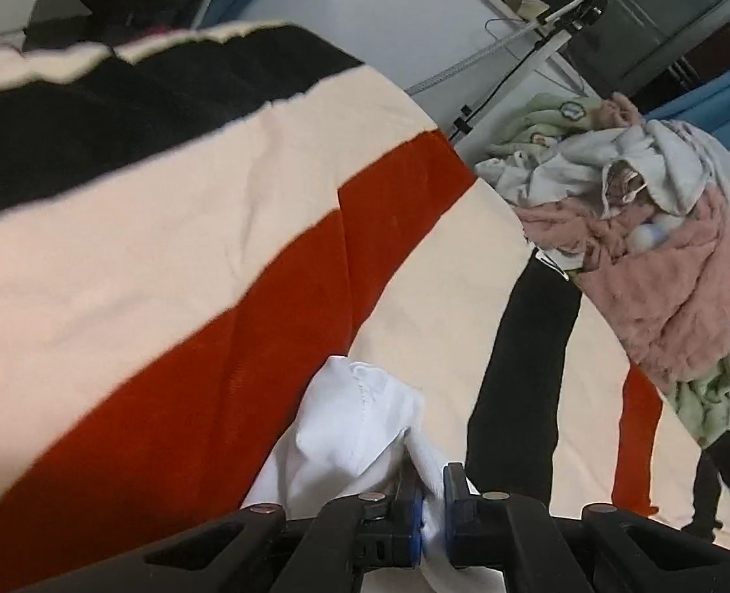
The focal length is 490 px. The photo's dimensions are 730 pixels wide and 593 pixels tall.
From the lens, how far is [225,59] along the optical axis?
368mm

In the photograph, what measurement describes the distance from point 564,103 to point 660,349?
0.73m

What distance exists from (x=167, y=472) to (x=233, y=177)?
198 millimetres

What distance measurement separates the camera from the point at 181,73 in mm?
316

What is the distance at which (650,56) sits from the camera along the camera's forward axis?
132.6cm

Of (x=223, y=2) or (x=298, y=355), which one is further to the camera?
(x=223, y=2)

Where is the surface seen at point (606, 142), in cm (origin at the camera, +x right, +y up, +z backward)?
(58.3, 40.4, -107.4)

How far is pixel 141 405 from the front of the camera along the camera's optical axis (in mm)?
201

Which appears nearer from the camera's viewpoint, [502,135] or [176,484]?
[176,484]

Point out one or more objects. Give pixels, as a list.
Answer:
- white garment [357,418]

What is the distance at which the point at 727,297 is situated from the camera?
3.343 ft

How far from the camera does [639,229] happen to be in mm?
1057

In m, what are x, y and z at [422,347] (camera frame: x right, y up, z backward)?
(0.043, -0.037, -0.359)

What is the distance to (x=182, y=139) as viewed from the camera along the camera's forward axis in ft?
0.96

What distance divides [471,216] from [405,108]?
0.532 feet

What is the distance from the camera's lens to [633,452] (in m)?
0.49

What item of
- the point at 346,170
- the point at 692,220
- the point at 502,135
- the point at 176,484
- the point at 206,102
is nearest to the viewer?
the point at 176,484

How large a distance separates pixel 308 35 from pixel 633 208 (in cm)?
90.2
